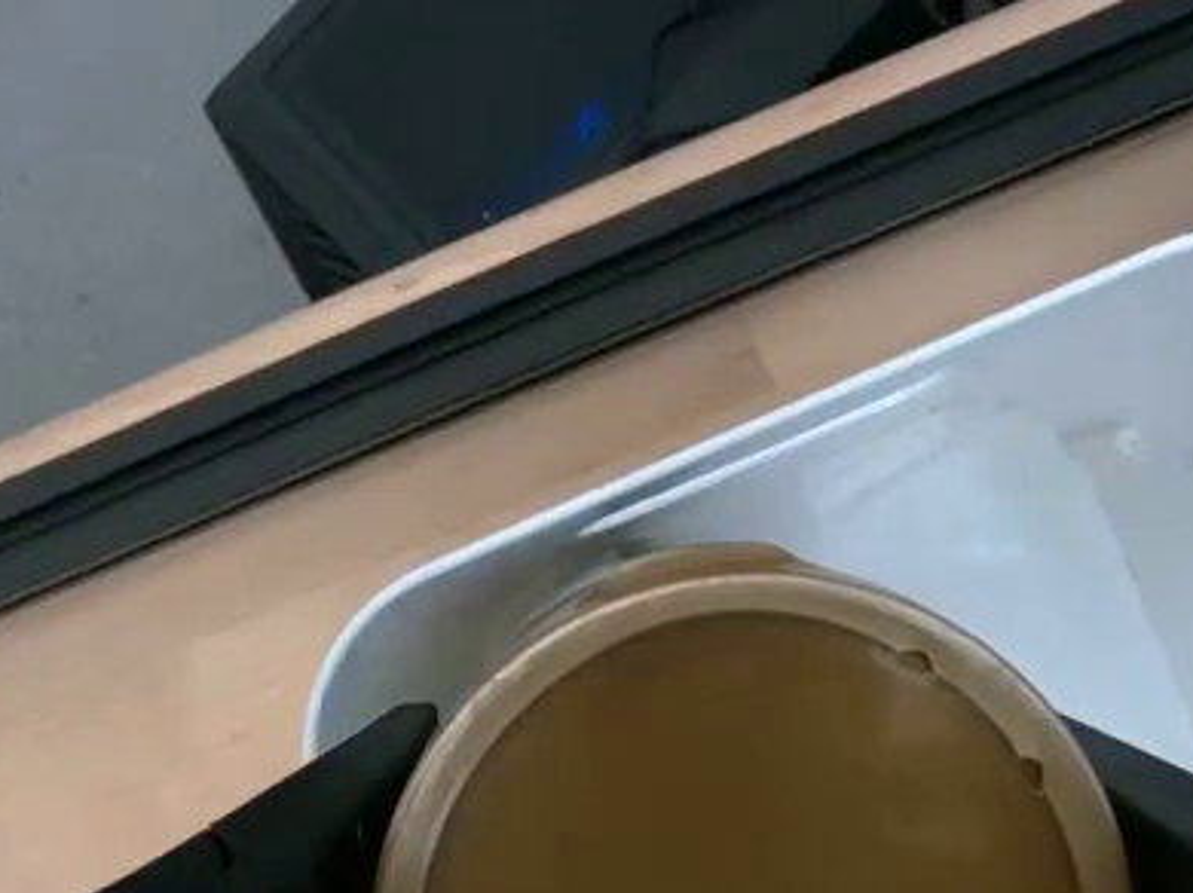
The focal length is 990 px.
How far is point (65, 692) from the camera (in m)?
0.197
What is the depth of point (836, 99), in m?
0.177
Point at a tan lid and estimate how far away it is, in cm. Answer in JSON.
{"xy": [757, 870], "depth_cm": 8.0}
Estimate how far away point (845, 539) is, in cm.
18.2
